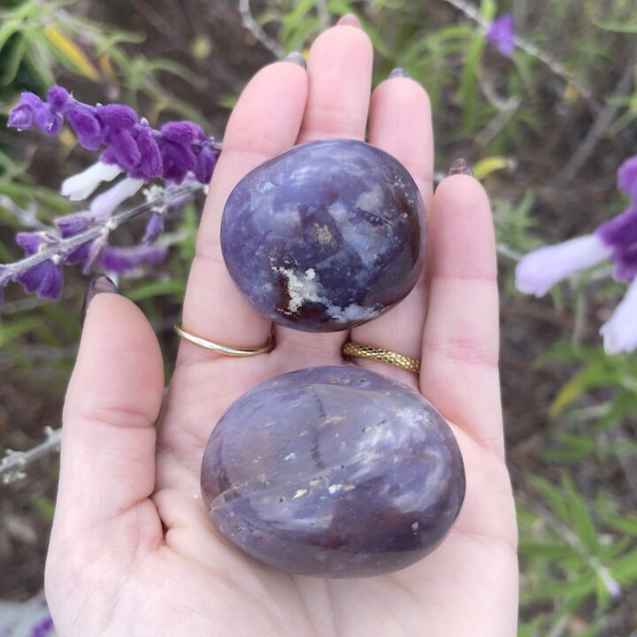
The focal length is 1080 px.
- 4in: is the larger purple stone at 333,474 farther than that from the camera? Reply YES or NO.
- YES
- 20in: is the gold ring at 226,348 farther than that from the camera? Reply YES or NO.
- NO
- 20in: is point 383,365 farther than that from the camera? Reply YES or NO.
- NO
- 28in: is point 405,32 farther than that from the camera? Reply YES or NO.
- NO
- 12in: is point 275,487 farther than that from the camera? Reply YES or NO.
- NO
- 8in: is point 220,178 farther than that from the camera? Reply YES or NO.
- YES
